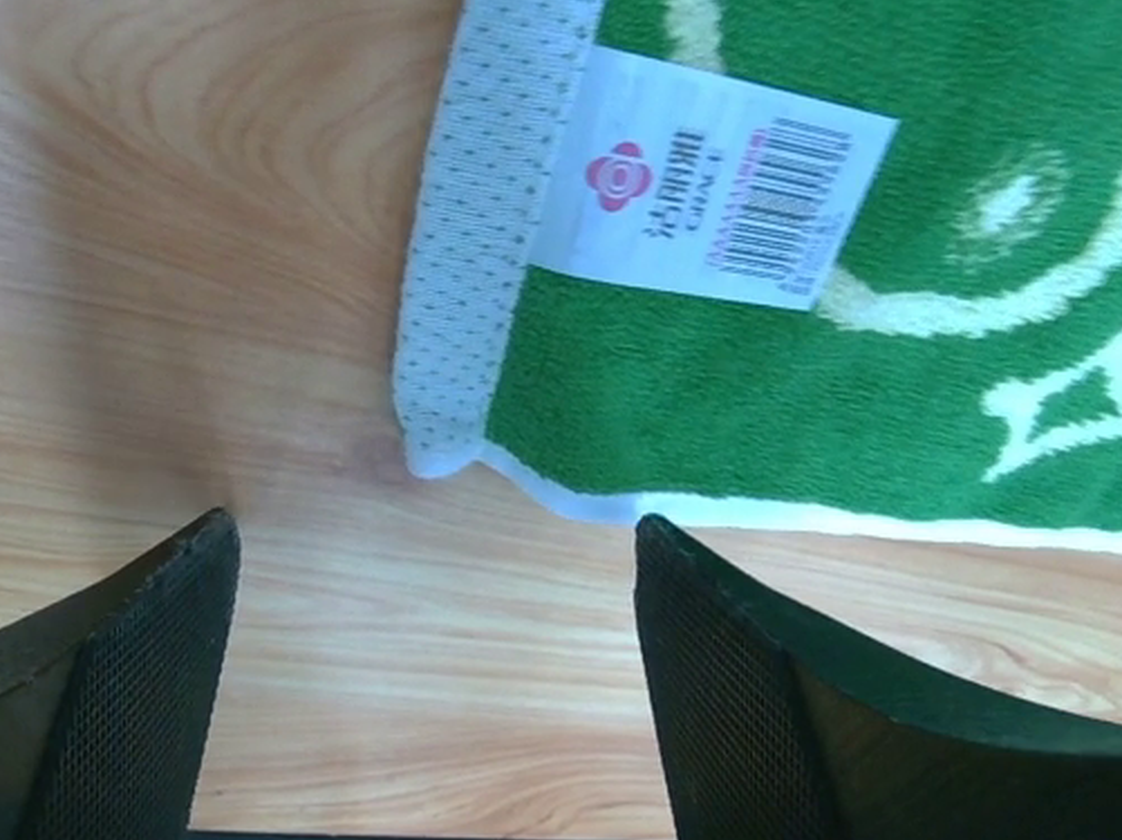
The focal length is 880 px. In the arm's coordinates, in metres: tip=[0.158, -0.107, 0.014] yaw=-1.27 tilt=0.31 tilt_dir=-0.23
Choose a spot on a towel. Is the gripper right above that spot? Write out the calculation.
Towel: at (775, 238)
Where the gripper would land: (425, 502)
Offset right in the image ≈ 0.052 m
Offset up in the image ≈ 0.050 m
Image right, in the arm's axes = (cos(yaw), sin(yaw)) = (cos(-1.27), sin(-1.27)) = (0.296, -0.955)
Image up, in the arm's axes = (-sin(yaw), cos(yaw)) = (0.955, 0.296)
Move = offset right * image right + offset up * image up = 0.052 * (0.296, -0.955) + 0.050 * (0.955, 0.296) = (0.063, -0.035) m
Target = tip + move = (0.158, -0.107) + (0.063, -0.035) = (0.221, -0.142) m
Length of the move = sqrt(0.063^2 + (-0.035)^2) = 0.072 m
Lined up (within 0.02 m)? 0.072 >= 0.02, so no
